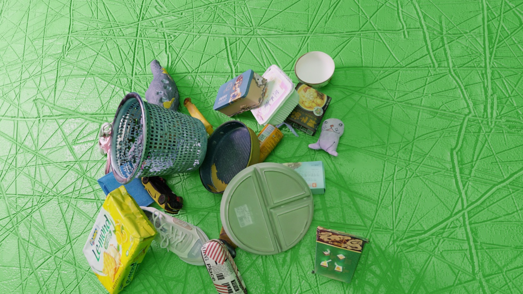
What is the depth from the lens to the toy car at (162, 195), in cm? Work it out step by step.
Opposite edges: (143, 177), (177, 213)
Physical span across the view ≈ 13.2 cm
Span in pixels = √((177 - 143)² + (213 - 177)²) = 50 px
Focal length ≈ 370 px
Distance = focal length · physical span / span in pixels = 370 · 13.2 / 50 = 97.7 cm
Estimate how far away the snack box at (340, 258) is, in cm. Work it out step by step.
Opposite edges: (317, 228), (368, 242)
Physical span across the view ≈ 12.0 cm
Span in pixels = √((368 - 317)² + (242 - 228)²) = 53 px
Distance = focal length · physical span / span in pixels = 370 · 12.0 / 53 = 83.8 cm
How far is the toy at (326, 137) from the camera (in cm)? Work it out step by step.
Opposite edges: (336, 118), (325, 151)
Physical span across the view ≈ 9.4 cm
Span in pixels = √((336 - 325)² + (151 - 118)²) = 35 px
Distance = focal length · physical span / span in pixels = 370 · 9.4 / 35 = 99.4 cm
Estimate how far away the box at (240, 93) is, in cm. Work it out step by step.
Opposite edges: (213, 109), (266, 79)
Physical span across the view ≈ 16.9 cm
Span in pixels = √((266 - 213)² + (109 - 79)²) = 61 px
Distance = focal length · physical span / span in pixels = 370 · 16.9 / 61 = 102.5 cm
